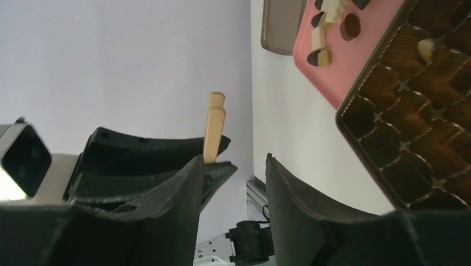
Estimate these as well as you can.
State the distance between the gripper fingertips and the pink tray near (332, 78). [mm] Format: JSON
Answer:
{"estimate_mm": 314}
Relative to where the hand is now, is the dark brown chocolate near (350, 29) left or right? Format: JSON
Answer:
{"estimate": "right"}
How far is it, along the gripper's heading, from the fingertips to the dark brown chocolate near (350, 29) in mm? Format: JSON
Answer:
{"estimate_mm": 243}
